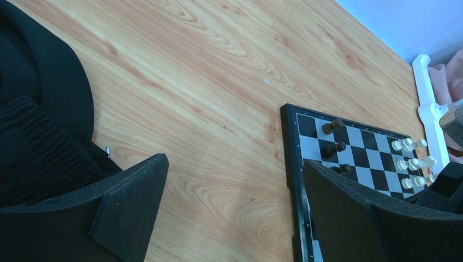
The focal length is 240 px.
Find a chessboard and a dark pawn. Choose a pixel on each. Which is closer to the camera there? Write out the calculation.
Chessboard: at (368, 154), depth ≈ 35.6 cm
Dark pawn: at (330, 126), depth ≈ 32.2 cm
Compare the depths: 32.2 < 35.6
Closer to the camera: dark pawn
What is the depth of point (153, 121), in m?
0.247
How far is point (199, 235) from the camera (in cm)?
22.5
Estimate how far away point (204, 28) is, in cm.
32.8
